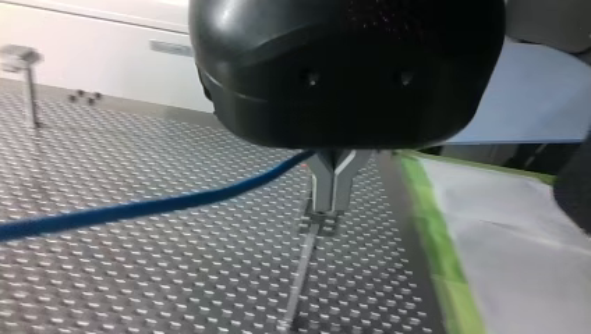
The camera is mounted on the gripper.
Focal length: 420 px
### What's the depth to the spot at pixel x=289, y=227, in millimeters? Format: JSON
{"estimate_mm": 505}

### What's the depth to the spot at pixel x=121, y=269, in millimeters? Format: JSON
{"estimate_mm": 400}

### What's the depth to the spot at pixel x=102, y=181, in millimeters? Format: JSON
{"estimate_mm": 517}

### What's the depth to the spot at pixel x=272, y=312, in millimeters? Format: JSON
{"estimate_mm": 386}

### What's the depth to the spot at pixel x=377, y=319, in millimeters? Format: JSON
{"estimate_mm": 402}

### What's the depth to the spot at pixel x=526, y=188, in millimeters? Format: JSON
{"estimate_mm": 752}

